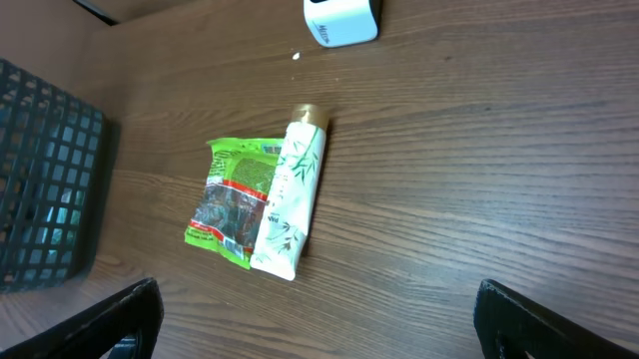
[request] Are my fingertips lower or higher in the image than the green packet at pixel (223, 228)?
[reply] In the image, the fingertips appear lower than the green packet at pixel (223, 228).
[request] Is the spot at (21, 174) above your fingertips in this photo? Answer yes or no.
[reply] Yes.
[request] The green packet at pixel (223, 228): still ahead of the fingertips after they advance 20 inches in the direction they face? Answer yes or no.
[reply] No
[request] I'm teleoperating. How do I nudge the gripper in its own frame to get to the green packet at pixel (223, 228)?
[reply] It's 5.0 inches left, 6.7 inches down and 11.5 inches forward.
